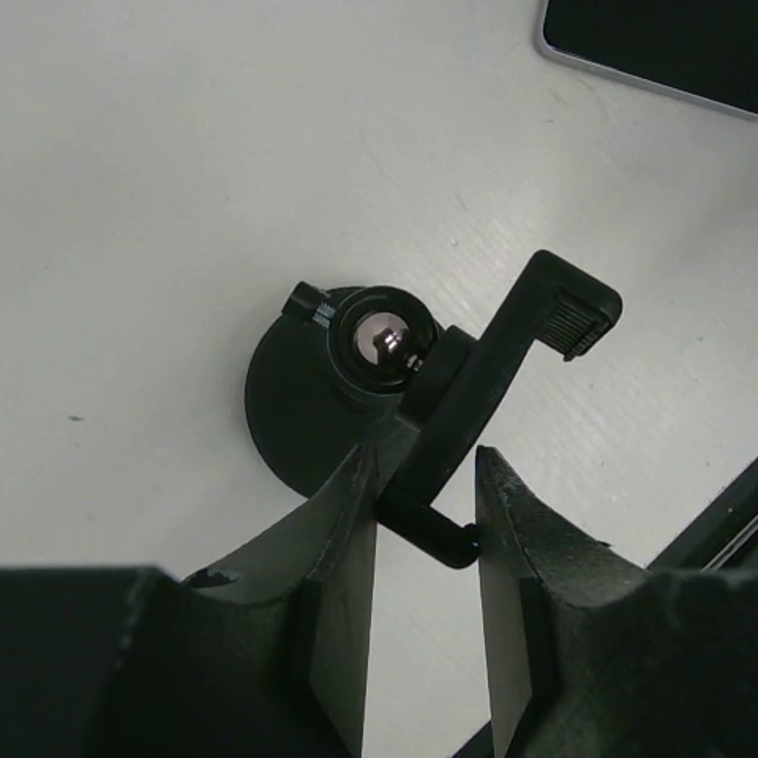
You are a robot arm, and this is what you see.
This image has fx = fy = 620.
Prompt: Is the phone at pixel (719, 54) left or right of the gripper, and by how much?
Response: Right: 16.1 cm

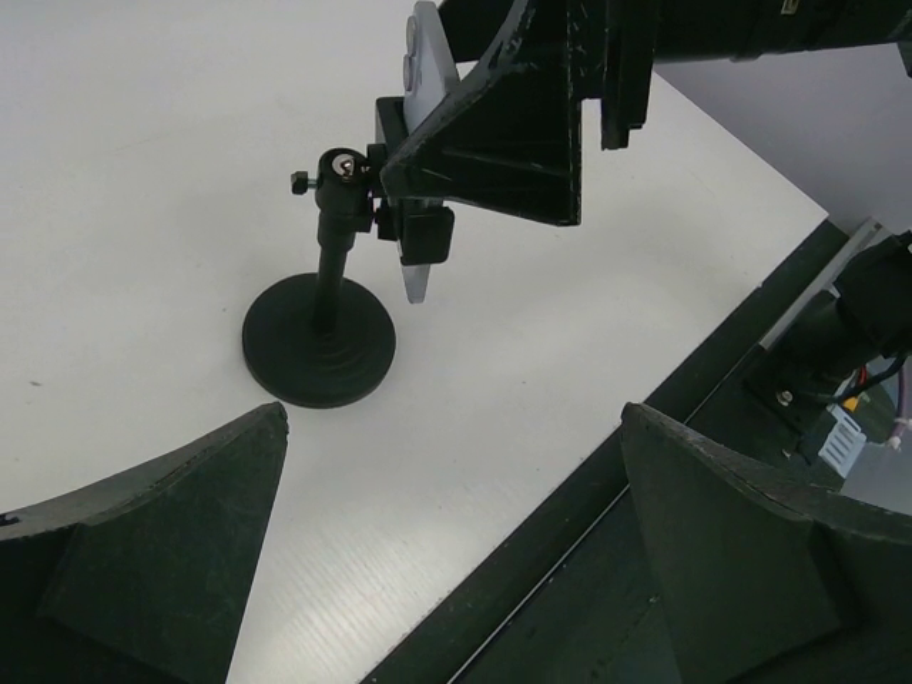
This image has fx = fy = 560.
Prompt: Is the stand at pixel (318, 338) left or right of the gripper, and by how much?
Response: Left: 10.0 cm

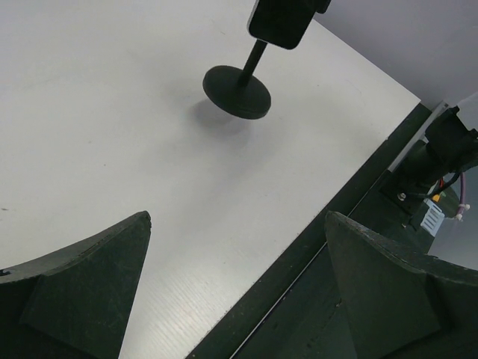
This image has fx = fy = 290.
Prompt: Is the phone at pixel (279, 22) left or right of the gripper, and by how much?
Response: Right: 4.5 cm

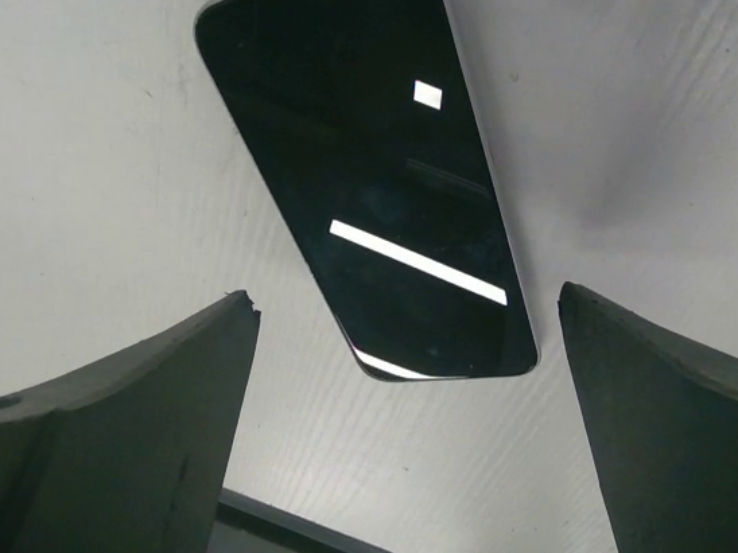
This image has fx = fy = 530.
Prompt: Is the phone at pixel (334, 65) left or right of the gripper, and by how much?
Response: Left: 2.0 cm

